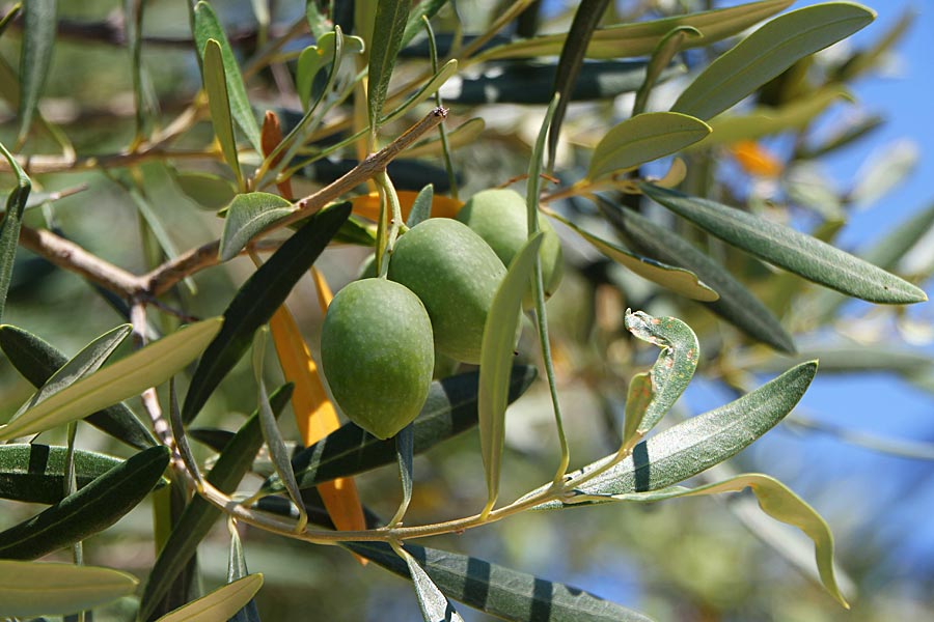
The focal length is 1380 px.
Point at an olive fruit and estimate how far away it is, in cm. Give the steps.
Pixel: (377, 354)
Opposite edges: (371, 279), (385, 436)
Size in the image = √((385 - 371)² + (436 - 279)²) = 158 px
Actual size ≈ 2.4 cm
Distance = focal length · actual size / size in the image = 1380 · 2.4 / 158 = 21.0 cm
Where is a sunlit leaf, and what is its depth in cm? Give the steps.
Pixel: (694, 442)
Opposite edges: (539, 508), (815, 373)
Size in the image = √((815 - 539)² + (508 - 373)²) = 307 px
Actual size ≈ 5.0 cm
Distance = focal length · actual size / size in the image = 1380 · 5.0 / 307 = 22.5 cm
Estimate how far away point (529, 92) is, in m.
0.297
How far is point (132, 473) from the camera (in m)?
0.213
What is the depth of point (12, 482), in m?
0.217
